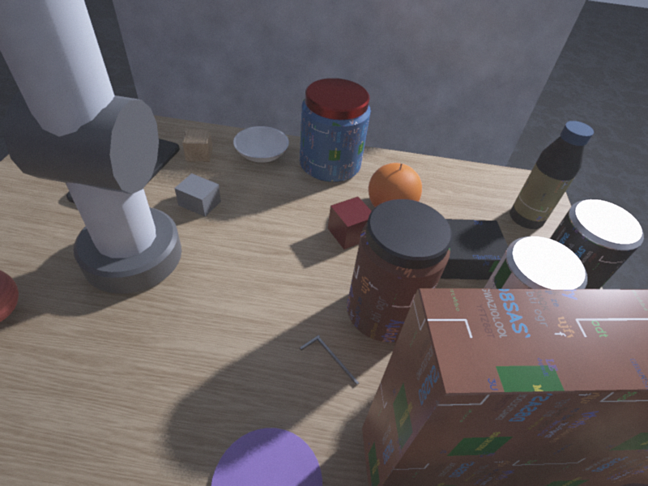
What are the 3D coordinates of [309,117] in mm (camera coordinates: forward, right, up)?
(534, -19, 157)

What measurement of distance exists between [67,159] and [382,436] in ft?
1.03

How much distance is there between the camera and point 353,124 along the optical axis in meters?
0.53

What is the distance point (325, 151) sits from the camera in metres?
0.55

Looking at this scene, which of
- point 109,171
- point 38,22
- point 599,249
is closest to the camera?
point 38,22

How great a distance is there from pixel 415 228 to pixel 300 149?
11.01 inches

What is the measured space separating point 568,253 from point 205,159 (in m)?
0.46

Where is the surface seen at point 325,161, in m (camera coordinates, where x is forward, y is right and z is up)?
(0.565, 0.002, 0.108)

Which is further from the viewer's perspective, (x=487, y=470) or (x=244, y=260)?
(x=244, y=260)

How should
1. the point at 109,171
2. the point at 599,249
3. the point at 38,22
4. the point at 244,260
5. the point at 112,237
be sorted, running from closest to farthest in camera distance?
the point at 38,22 < the point at 109,171 < the point at 599,249 < the point at 112,237 < the point at 244,260

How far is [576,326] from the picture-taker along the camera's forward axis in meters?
0.21

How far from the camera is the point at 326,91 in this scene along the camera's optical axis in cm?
54.1

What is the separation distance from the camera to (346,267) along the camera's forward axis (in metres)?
0.49

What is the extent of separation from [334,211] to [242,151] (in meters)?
0.20

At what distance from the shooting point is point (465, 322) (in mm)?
209

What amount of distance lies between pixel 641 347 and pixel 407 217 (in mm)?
194

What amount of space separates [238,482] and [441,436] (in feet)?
0.62

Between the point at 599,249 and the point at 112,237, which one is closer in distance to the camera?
the point at 599,249

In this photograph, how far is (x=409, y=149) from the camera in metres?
0.92

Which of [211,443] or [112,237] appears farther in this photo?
[112,237]

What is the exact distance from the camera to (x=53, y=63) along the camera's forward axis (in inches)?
11.31

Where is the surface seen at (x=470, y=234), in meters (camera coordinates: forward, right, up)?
(0.495, 0.170, 0.010)

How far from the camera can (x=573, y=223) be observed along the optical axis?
39.8cm
